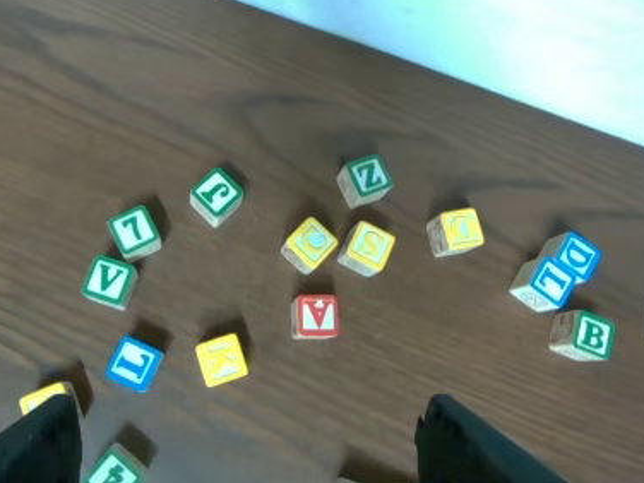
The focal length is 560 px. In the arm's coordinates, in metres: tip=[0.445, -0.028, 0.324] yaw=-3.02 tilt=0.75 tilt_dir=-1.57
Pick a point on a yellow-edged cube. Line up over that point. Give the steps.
Yellow-edged cube: pixel (312, 240)
Spot straight below the gripper: (193, 399)
Error right in the picture ≈ 0.085 m
Error up in the picture ≈ 0.115 m
Picture right, in the arm's axes = (cos(yaw), sin(yaw)) = (cos(-3.02), sin(-3.02)) = (-0.993, -0.121)
Picture up, in the arm's axes = (-sin(yaw), cos(yaw)) = (0.121, -0.993)
Move = error right × picture right + error up × picture up = 0.085 × (-0.993, -0.121) + 0.115 × (0.121, -0.993) = (-0.070, -0.124) m
Target = tip + move = (0.445, -0.028) + (-0.070, -0.124) = (0.375, -0.152) m
Distance to move = √((-0.070)² + (-0.124)²) = 0.142 m
Lined up before moving (within 0.02 m)? 0.142 ≥ 0.02, so no
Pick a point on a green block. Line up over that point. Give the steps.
Green block: pixel (110, 280)
Spot straight below the gripper: (193, 399)
Error right in the picture ≈ -0.062 m
Error up in the picture ≈ 0.081 m
Picture right, in the arm's axes = (cos(yaw), sin(yaw)) = (cos(-3.02), sin(-3.02)) = (-0.993, -0.121)
Picture up, in the arm's axes = (-sin(yaw), cos(yaw)) = (0.121, -0.993)
Move = error right × picture right + error up × picture up = -0.062 × (-0.993, -0.121) + 0.081 × (0.121, -0.993) = (0.071, -0.073) m
Target = tip + move = (0.445, -0.028) + (0.071, -0.073) = (0.516, -0.101) m
Distance to move = √(0.071² + (-0.073)²) = 0.102 m
Lined up before moving (within 0.02 m)? 0.102 ≥ 0.02, so no
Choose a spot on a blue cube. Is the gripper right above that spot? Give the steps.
Blue cube: pixel (136, 358)
Spot straight below the gripper: (193, 399)
Error right in the picture ≈ -0.041 m
Error up in the picture ≈ 0.027 m
Picture right, in the arm's axes = (cos(yaw), sin(yaw)) = (cos(-3.02), sin(-3.02)) = (-0.993, -0.121)
Picture up, in the arm's axes = (-sin(yaw), cos(yaw)) = (0.121, -0.993)
Move = error right × picture right + error up × picture up = -0.041 × (-0.993, -0.121) + 0.027 × (0.121, -0.993) = (0.044, -0.022) m
Target = tip + move = (0.445, -0.028) + (0.044, -0.022) = (0.489, -0.050) m
Distance to move = √(0.044² + (-0.022)²) = 0.049 m
Lined up (within 0.02 m)? 0.049 ≥ 0.02, so no
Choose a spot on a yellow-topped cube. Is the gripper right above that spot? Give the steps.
Yellow-topped cube: pixel (369, 245)
Spot straight below the gripper: (193, 399)
Error right in the picture ≈ 0.128 m
Error up in the picture ≈ 0.112 m
Picture right, in the arm's axes = (cos(yaw), sin(yaw)) = (cos(-3.02), sin(-3.02)) = (-0.993, -0.121)
Picture up, in the arm's axes = (-sin(yaw), cos(yaw)) = (0.121, -0.993)
Move = error right × picture right + error up × picture up = 0.128 × (-0.993, -0.121) + 0.112 × (0.121, -0.993) = (-0.114, -0.127) m
Target = tip + move = (0.445, -0.028) + (-0.114, -0.127) = (0.331, -0.155) m
Distance to move = √((-0.114)² + (-0.127)²) = 0.171 m
Lined up (within 0.02 m)? 0.171 ≥ 0.02, so no
